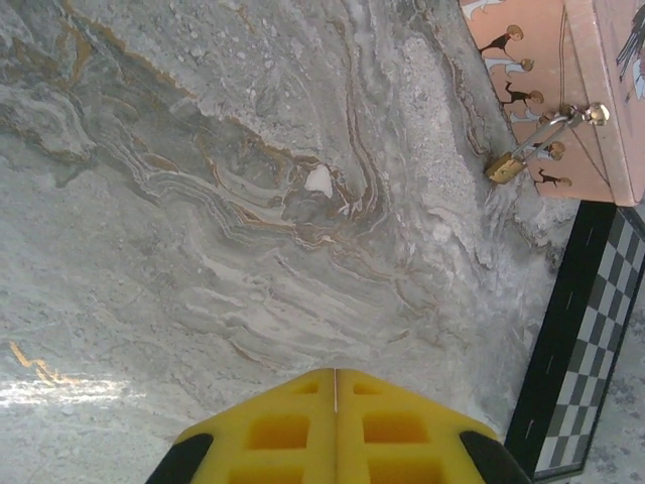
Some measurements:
measured depth of the spot at pixel 601,256 - 455 mm
the pink tin located at 535,61 camera range - 292 mm
the padlock located at 505,167 observed depth - 338 mm
the spot at pixel 17,94 range from camera - 150 mm
the spot at pixel 540,220 depth - 432 mm
